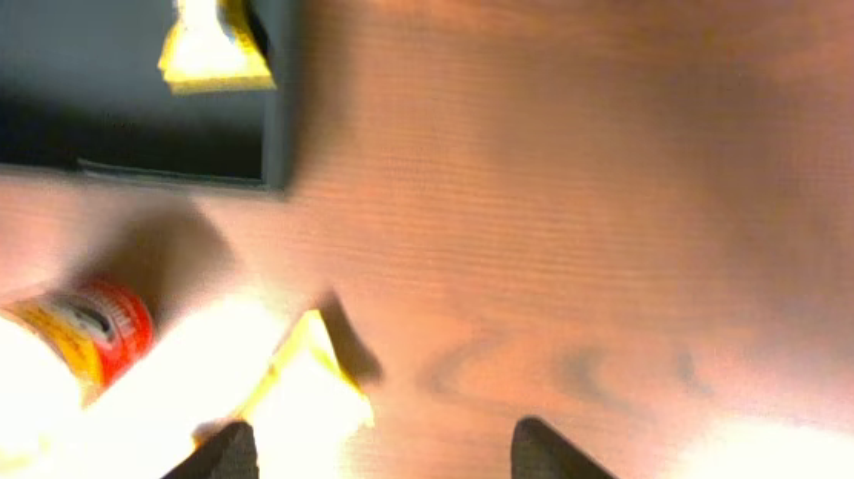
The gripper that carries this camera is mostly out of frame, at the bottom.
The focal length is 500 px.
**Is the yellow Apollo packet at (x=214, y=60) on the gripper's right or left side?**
left

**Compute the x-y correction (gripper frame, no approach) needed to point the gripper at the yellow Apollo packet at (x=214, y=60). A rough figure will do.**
9 cm to the left and 7 cm up

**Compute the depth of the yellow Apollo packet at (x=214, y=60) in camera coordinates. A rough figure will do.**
26 cm

